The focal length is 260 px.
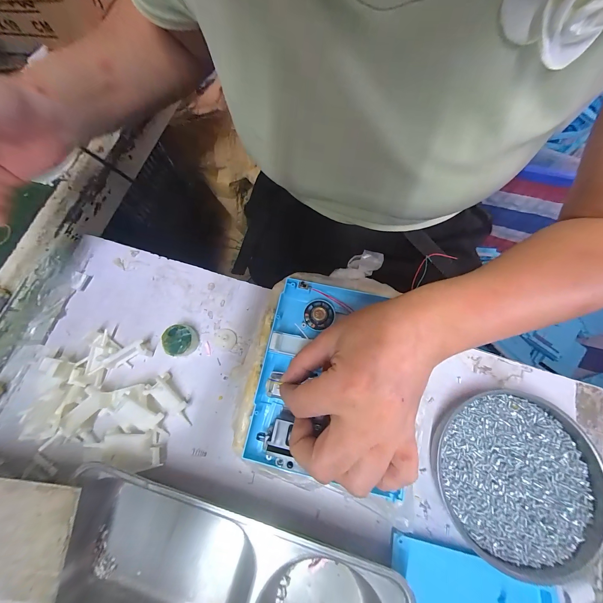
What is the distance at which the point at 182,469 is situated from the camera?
249 millimetres

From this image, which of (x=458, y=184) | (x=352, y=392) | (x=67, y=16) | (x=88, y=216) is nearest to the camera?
(x=352, y=392)

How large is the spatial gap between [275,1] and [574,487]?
42.0 cm

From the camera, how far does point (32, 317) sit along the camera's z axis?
299mm

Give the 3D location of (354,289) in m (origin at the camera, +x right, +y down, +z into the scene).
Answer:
(0.053, -0.012, 0.260)

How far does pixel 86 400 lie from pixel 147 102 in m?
0.322

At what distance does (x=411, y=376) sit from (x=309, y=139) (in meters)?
0.191

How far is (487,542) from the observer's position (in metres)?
0.211

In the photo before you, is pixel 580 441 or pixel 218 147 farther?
pixel 218 147

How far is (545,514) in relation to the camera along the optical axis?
0.218 meters

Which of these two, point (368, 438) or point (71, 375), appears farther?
point (71, 375)

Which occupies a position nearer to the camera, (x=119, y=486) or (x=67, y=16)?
(x=119, y=486)

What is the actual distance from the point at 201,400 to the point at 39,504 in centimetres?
13.0

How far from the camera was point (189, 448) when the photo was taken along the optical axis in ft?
0.837

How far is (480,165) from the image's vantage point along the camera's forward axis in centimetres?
18.6

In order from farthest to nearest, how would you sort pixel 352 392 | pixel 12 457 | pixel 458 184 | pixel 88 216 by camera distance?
pixel 88 216 → pixel 12 457 → pixel 458 184 → pixel 352 392

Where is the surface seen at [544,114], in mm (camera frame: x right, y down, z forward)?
(148, -114, 158)

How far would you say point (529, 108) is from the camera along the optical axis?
15.5 centimetres

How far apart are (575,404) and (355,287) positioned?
0.790 feet

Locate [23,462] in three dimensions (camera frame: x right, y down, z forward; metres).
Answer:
(-0.274, 0.158, 0.255)

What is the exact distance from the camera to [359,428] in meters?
0.149

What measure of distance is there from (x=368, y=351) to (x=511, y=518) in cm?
21.5

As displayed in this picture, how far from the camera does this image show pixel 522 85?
0.146 m
